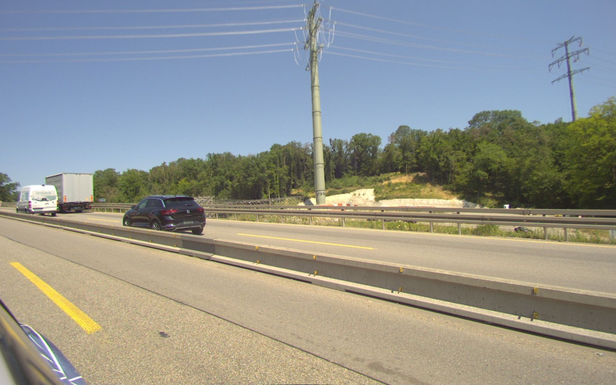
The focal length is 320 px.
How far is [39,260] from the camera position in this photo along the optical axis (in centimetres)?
787

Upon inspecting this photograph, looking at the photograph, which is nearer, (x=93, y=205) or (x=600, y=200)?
(x=93, y=205)

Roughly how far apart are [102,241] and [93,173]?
24502 millimetres

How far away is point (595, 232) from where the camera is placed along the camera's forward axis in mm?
9523

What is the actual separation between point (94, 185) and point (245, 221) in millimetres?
20995

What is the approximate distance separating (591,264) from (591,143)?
7886cm

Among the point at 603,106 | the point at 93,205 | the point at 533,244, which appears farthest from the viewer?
the point at 603,106

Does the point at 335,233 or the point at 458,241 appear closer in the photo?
the point at 458,241

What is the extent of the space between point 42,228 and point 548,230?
22.4 metres

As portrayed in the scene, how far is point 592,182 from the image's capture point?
6703 centimetres

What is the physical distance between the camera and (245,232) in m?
13.1

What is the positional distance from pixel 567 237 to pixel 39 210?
3223cm

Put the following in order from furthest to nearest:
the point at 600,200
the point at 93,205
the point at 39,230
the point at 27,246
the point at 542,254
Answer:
1. the point at 600,200
2. the point at 93,205
3. the point at 39,230
4. the point at 27,246
5. the point at 542,254

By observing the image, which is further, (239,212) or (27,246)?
(239,212)

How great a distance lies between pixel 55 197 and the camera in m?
25.6

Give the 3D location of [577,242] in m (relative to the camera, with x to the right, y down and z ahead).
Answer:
(7.43, 1.35, 8.67)

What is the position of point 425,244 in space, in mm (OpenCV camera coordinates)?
(3419, 1437, 8929)

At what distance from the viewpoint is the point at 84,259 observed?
7.83 metres

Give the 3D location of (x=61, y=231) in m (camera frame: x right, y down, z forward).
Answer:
(-11.55, 1.85, 15.28)

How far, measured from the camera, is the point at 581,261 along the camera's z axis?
6.43 m

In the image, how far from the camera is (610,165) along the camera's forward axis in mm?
62560

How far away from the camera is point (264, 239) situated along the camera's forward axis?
35.4ft

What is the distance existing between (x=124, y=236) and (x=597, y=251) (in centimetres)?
1327
